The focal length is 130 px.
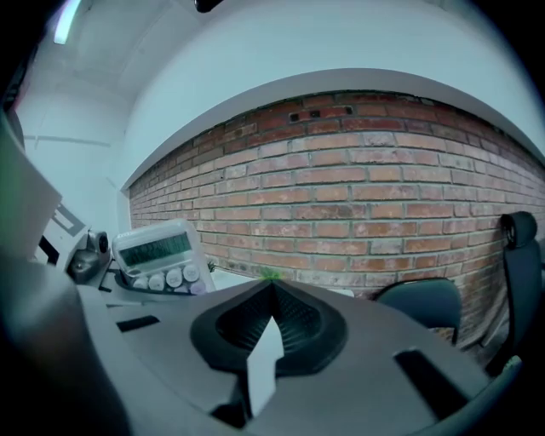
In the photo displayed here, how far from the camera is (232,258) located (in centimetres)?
53.7

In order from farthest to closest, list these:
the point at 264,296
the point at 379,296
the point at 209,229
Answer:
1. the point at 209,229
2. the point at 379,296
3. the point at 264,296

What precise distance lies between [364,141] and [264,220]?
0.431 meters

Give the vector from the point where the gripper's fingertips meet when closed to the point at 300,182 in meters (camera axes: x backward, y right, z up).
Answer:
(-0.302, 0.096, 0.161)

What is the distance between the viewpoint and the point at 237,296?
0.076m

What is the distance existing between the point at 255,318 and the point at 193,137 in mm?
843

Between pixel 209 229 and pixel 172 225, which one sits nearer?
pixel 172 225

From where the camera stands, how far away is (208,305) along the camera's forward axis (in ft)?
0.202

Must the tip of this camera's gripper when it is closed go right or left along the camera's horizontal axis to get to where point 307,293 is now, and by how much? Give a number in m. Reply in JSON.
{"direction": "right", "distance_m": 0.032}

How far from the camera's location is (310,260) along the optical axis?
1.358ft

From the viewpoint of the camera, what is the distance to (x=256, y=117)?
0.444 m

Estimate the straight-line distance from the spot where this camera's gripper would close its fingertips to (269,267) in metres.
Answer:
0.395

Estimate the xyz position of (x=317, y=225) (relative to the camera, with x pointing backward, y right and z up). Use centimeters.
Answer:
(-39.9, 14.2, -3.1)

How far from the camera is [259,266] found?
1.607ft

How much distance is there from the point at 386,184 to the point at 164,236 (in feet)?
1.656

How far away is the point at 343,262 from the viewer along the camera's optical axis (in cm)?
37.3

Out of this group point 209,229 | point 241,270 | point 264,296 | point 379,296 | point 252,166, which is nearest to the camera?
point 264,296

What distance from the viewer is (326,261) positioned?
0.394 m

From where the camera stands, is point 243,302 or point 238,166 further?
point 238,166

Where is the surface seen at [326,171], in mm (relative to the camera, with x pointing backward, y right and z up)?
(-375, 168, 139)

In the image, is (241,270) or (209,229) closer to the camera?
(241,270)

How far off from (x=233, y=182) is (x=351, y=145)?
1.472 feet

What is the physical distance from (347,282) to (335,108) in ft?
1.945

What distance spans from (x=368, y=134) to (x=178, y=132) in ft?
2.501

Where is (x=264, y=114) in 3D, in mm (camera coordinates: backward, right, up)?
(-431, -34, 401)

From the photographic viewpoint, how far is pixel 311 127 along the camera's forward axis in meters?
0.377

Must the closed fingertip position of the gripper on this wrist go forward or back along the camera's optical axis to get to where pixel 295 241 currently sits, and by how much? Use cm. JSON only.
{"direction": "forward", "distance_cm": 32.2}
